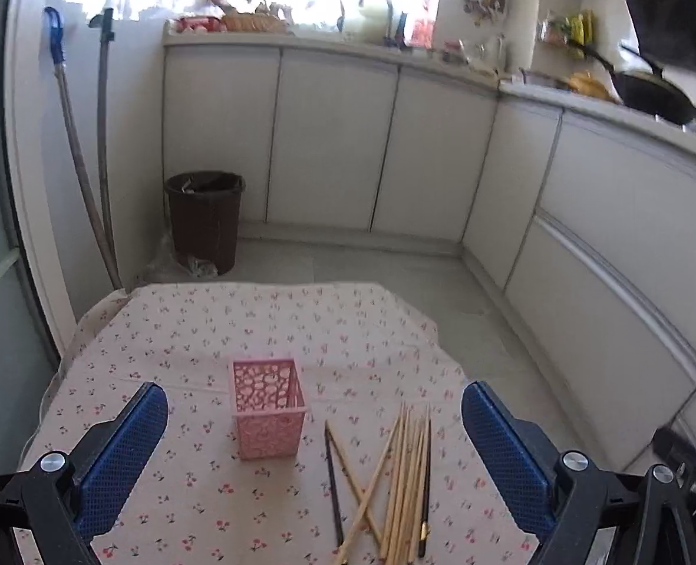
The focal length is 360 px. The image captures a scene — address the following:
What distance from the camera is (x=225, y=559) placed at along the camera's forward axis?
264 mm

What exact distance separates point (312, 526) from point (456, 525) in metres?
0.165

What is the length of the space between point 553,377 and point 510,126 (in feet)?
2.790

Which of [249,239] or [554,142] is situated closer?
[554,142]

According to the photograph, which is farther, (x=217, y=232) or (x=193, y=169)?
(x=193, y=169)

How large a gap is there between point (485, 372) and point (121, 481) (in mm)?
1024

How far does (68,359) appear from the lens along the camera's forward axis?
429 millimetres

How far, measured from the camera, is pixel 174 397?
42.3 cm

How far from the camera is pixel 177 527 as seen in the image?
0.279m

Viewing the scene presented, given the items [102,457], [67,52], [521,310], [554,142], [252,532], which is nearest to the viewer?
[102,457]

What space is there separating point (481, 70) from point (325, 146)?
83.1cm

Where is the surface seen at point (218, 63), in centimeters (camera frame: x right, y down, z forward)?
(-41.6, -73.6, 99.7)

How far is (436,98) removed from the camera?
45.72 inches

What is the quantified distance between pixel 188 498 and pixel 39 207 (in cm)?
41.8

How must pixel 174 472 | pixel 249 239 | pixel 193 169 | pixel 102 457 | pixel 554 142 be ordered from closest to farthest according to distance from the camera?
pixel 102 457, pixel 174 472, pixel 554 142, pixel 193 169, pixel 249 239

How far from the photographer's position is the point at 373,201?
1.357 meters

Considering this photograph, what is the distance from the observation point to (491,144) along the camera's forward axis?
1.257 meters

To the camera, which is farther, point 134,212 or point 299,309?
point 134,212

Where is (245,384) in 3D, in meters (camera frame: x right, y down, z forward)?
(-0.116, 0.117, 0.393)

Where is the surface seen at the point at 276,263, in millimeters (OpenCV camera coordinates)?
(-256, -68, 1281)

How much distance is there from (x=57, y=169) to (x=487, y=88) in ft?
4.452

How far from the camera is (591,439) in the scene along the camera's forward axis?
70.0cm

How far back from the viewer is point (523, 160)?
3.498 feet
